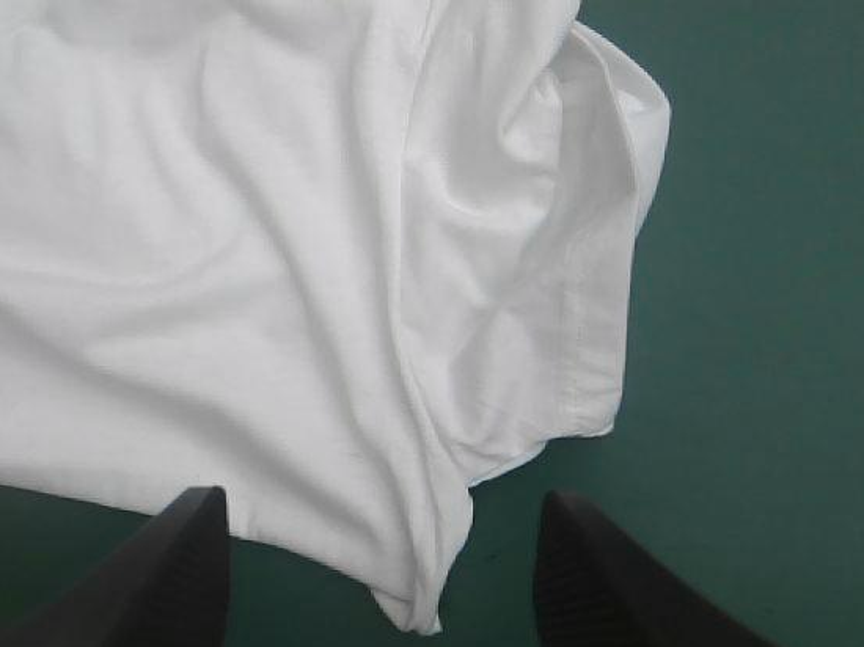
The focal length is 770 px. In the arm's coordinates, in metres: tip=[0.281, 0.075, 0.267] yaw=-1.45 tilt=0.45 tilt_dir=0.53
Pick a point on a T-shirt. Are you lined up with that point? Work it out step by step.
T-shirt: pixel (292, 255)
Going straight down, the gripper lands at: (461, 450)
Gap right in the picture ≈ -0.069 m
Gap up in the picture ≈ 0.076 m
Picture right, in the arm's axes = (cos(yaw), sin(yaw)) = (cos(-1.45), sin(-1.45)) = (0.121, -0.993)
Picture up, in the arm's axes = (-sin(yaw), cos(yaw)) = (0.993, 0.121)
Move = gap right * picture right + gap up * picture up = -0.069 * (0.121, -0.993) + 0.076 * (0.993, 0.121) = (0.067, 0.078) m
New position = tip + move = (0.281, 0.075) + (0.067, 0.078) = (0.348, 0.153) m
Distance to move = sqrt(0.067^2 + 0.078^2) = 0.103 m
Lined up (within 0.02 m)? 0.103 >= 0.02, so no
